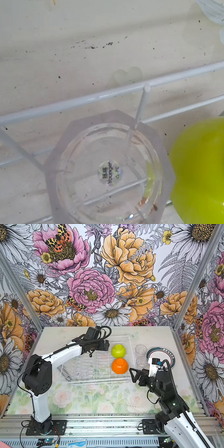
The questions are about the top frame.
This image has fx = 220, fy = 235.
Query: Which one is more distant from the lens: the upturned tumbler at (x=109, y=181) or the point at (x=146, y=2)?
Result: the point at (x=146, y=2)
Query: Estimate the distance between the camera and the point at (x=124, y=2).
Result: 0.289 m
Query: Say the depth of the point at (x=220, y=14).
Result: 0.300 m
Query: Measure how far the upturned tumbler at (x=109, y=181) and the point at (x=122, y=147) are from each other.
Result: 0.018 m
